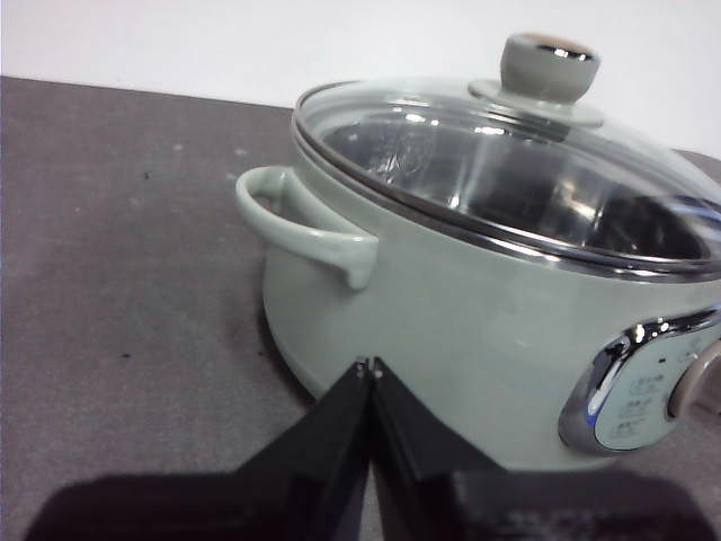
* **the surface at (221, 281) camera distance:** 14.3in.
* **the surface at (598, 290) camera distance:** 7.5in.
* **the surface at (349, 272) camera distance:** 8.3in.
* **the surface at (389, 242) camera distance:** 8.1in.
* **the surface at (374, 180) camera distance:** 8.0in.
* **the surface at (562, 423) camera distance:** 8.7in.
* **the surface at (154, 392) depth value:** 10.7in.
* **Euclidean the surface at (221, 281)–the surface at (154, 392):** 4.2in.
